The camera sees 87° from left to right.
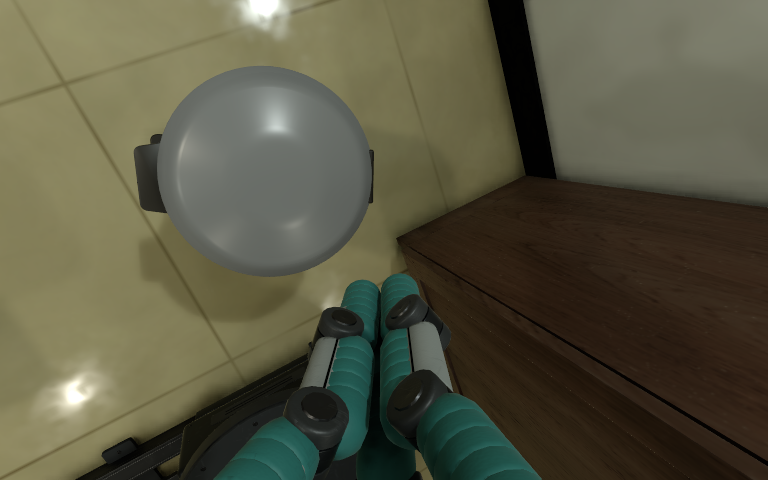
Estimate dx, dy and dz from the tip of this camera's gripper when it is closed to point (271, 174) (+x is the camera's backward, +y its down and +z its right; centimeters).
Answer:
(-28.5, -10.3, -12.5)

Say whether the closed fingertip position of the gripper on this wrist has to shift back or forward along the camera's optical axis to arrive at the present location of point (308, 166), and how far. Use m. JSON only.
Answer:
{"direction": "forward", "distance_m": 0.299}

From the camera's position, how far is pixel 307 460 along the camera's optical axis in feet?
0.27

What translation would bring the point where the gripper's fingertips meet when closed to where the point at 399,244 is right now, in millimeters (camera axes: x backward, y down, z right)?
(-790, -19, 37)

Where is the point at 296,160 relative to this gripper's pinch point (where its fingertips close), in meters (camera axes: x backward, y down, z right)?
(-0.292, -0.120, -0.099)

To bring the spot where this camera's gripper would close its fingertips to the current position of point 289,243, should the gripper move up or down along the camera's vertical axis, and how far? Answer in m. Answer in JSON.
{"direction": "up", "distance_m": 0.026}

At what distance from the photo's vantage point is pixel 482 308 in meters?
0.62

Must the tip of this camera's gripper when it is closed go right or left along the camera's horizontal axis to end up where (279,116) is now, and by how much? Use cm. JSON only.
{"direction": "left", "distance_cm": 11.5}

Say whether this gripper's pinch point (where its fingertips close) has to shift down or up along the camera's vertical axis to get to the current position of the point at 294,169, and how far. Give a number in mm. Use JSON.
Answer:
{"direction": "up", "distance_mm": 110}

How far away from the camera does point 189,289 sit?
819mm

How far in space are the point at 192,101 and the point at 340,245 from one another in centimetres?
23.5

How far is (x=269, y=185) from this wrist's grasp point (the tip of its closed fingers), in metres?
0.33

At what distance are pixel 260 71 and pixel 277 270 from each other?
0.23m

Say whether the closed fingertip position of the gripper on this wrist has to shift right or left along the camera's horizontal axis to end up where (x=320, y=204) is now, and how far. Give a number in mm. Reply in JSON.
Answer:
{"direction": "left", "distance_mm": 75}

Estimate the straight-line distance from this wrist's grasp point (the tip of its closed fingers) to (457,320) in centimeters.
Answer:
63.9

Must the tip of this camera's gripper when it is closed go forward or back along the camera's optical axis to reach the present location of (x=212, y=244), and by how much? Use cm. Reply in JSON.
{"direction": "forward", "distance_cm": 29.5}

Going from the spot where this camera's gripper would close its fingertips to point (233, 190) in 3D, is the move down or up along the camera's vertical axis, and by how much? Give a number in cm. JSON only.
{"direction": "up", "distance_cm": 8.4}

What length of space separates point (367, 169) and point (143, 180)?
0.25 metres

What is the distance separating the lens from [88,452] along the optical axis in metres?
0.82

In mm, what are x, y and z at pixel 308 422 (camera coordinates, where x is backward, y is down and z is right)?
(-87, 40, -16)
